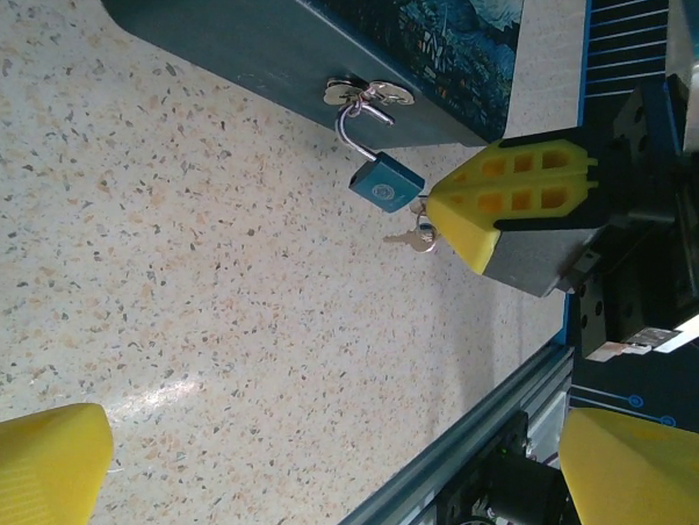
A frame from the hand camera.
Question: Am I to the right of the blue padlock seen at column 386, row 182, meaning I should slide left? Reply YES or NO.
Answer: NO

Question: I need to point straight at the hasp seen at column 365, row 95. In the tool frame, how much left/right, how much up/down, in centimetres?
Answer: Right by 1.1cm; up by 5.2cm

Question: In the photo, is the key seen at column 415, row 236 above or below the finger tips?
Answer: Above

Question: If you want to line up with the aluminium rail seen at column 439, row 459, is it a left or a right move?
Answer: Right

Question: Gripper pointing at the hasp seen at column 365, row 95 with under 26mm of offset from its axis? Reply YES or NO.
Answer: NO

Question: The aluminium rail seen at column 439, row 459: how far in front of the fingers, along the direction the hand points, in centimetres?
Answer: Around 20.2cm

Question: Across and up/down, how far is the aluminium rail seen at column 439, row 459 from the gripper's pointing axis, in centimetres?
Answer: Right by 9.1cm; down by 25.3cm

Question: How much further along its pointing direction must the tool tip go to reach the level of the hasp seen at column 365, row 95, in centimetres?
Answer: Around 11.4cm

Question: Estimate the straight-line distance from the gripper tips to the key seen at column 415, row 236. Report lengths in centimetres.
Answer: Around 13.2cm

